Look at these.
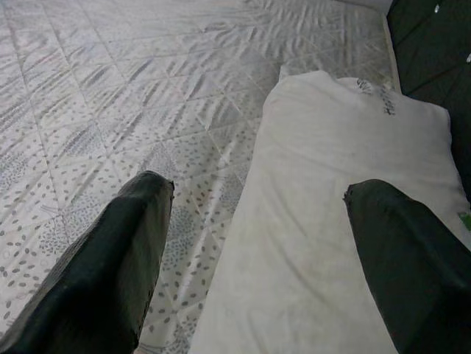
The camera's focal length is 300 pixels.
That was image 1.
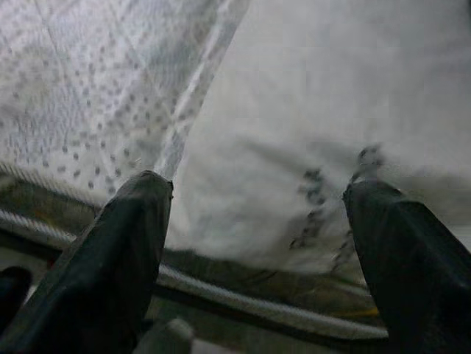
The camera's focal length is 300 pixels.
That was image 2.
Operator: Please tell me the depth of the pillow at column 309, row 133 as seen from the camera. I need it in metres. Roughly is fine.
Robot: 0.24 m
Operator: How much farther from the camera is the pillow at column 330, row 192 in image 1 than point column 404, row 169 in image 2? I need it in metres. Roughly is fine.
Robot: 0.12 m
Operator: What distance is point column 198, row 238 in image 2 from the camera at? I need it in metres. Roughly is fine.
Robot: 0.29 m
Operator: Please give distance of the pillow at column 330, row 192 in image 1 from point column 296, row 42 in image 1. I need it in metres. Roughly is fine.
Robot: 0.67 m
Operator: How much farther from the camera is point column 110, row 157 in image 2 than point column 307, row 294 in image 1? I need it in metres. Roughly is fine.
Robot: 0.08 m
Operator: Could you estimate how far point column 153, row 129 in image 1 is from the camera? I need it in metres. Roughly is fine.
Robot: 0.59 m
